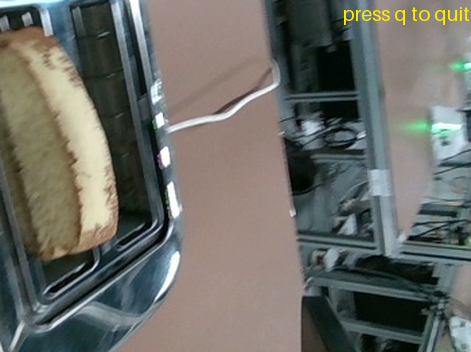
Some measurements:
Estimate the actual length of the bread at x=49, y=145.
99 millimetres

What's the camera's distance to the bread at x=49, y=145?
212 millimetres

